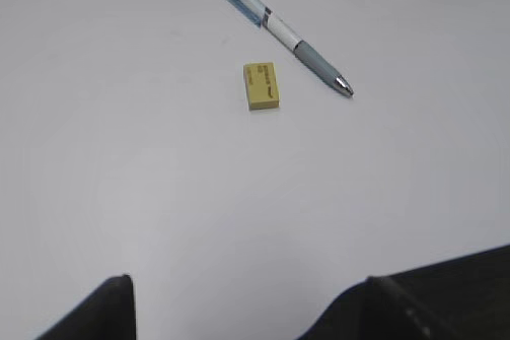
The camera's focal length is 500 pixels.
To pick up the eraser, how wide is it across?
0.022 metres
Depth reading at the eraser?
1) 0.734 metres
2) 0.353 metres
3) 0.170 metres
2) 0.353 metres
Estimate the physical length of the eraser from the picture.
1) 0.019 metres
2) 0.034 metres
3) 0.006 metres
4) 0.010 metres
2) 0.034 metres
